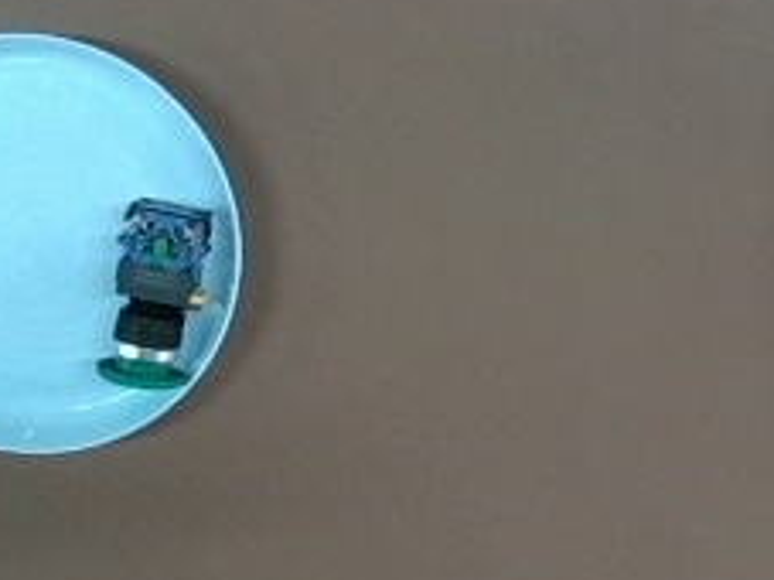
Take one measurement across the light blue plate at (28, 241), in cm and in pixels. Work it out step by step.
Real span ≈ 18.3 cm
Edges: (28, 35), (28, 452)
Span in the image = 452 - 35 = 417 px
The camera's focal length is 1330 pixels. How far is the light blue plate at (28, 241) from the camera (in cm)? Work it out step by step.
Distance from the camera = focal length · real span / span in the image = 1330 · 18.3 / 417 = 58.4 cm
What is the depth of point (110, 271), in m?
0.586
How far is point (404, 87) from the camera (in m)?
0.576
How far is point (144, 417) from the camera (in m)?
0.577
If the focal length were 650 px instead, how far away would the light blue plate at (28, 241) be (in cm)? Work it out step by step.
Distance from the camera = focal length · real span / span in the image = 650 · 18.3 / 417 = 28.5 cm
